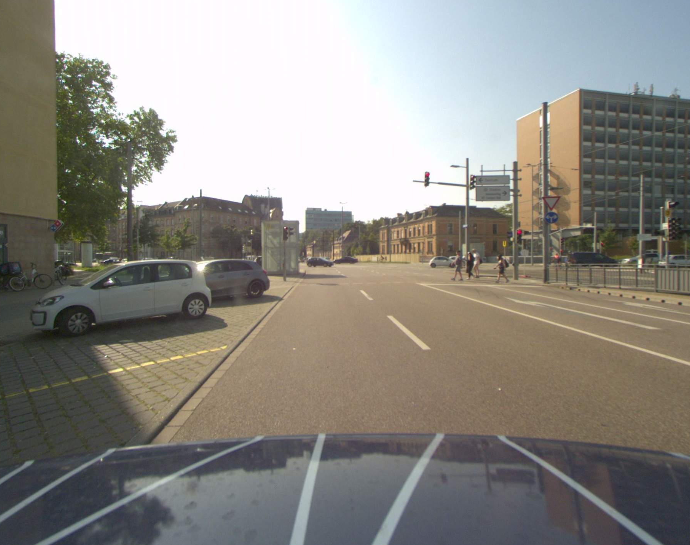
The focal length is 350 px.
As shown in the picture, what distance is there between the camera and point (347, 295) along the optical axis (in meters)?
13.5

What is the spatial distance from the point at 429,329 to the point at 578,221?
293 ft

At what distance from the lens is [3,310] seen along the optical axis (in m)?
10.0

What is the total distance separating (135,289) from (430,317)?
7.41 m

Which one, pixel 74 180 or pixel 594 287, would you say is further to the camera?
pixel 74 180

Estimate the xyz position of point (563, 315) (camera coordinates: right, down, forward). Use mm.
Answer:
(5399, 1062, 9164)

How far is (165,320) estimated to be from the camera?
7.70 m

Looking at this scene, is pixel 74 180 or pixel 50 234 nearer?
pixel 50 234

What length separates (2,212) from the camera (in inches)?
527

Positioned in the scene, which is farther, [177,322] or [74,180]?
[74,180]

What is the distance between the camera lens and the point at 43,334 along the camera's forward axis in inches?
245

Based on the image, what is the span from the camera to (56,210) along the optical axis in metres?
16.3

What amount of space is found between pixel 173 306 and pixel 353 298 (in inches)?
257

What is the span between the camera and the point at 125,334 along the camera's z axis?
739 centimetres

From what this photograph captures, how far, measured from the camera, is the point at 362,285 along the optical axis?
17696 millimetres

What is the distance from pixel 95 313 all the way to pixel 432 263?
42392mm

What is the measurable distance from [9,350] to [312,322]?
6038 millimetres

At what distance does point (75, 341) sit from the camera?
653cm

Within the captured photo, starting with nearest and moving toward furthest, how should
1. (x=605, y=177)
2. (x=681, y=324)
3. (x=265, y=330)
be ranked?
(x=265, y=330), (x=681, y=324), (x=605, y=177)

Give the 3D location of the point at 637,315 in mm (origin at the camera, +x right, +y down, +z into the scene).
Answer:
(7671, 1106, 9852)

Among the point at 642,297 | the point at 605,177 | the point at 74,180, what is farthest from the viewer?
the point at 605,177

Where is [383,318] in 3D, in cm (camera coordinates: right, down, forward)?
(93, 115, 901)

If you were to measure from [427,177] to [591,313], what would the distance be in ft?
41.5
